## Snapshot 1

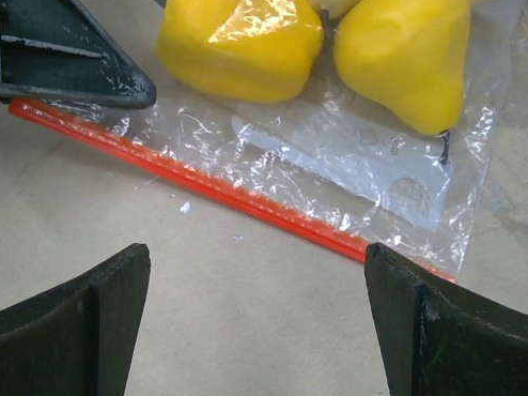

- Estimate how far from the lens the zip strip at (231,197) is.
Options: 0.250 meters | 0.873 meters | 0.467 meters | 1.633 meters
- 0.250 meters
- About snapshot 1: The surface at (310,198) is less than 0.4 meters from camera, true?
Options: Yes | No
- Yes
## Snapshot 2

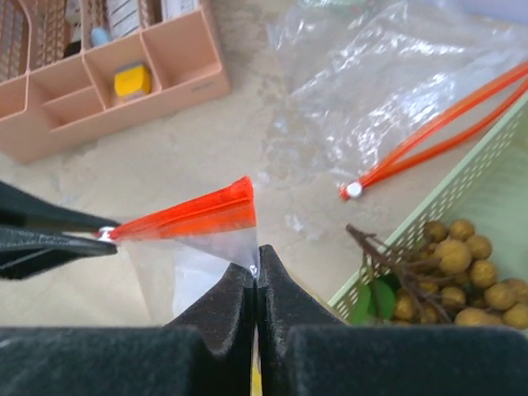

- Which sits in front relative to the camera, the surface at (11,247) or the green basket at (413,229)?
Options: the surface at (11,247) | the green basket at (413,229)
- the surface at (11,247)
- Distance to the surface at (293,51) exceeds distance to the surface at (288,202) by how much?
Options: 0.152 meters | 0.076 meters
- 0.076 meters
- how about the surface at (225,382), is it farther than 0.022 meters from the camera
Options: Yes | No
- Yes
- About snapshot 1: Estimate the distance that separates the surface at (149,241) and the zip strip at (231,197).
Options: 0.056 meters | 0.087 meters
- 0.056 meters
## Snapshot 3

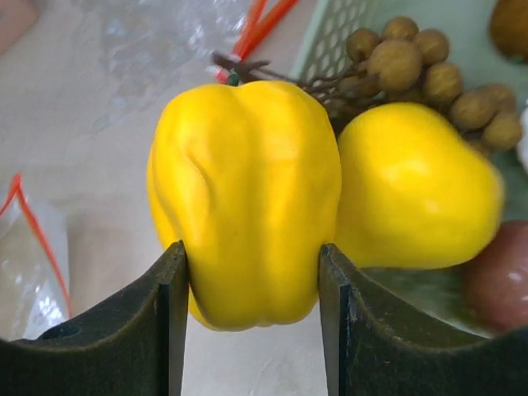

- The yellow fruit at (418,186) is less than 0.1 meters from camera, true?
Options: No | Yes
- No
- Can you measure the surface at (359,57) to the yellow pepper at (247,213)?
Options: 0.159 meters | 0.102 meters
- 0.159 meters
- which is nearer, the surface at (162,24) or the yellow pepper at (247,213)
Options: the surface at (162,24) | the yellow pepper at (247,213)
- the yellow pepper at (247,213)
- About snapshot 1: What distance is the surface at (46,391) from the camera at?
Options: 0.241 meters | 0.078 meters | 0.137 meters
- 0.078 meters
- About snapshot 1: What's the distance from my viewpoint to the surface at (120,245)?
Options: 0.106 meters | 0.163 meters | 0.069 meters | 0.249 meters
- 0.249 meters
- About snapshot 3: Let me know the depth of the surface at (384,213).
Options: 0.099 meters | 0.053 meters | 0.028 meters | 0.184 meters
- 0.184 meters
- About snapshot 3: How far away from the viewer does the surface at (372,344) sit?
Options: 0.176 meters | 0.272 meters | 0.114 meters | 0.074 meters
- 0.074 meters
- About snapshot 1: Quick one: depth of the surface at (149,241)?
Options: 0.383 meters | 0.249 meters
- 0.249 meters
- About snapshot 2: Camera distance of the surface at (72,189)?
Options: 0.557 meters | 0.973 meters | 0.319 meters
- 0.557 meters
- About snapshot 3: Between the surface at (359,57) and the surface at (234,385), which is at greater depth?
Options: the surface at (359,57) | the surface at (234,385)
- the surface at (234,385)
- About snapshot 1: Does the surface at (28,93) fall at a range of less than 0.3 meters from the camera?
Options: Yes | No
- Yes
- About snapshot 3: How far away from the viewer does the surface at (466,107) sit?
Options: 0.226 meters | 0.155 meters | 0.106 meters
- 0.226 meters
